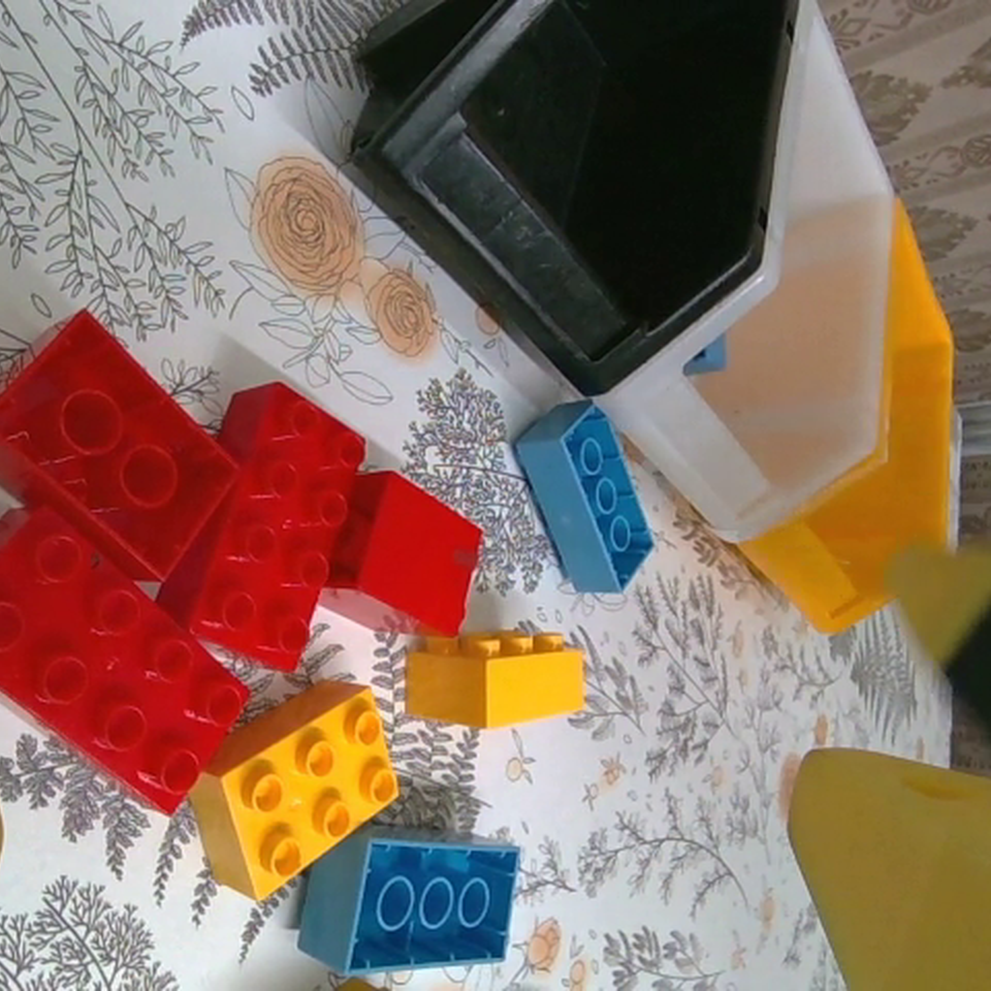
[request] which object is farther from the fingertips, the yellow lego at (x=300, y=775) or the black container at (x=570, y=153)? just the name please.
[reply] black container
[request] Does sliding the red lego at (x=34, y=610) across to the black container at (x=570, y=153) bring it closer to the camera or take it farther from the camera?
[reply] farther
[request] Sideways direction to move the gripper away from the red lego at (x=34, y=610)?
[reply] right
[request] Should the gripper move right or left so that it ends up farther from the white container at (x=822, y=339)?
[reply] left
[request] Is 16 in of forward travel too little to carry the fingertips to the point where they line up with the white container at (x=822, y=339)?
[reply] no
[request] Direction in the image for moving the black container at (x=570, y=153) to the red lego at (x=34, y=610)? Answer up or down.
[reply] down
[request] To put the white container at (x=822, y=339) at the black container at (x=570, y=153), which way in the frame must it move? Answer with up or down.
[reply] up
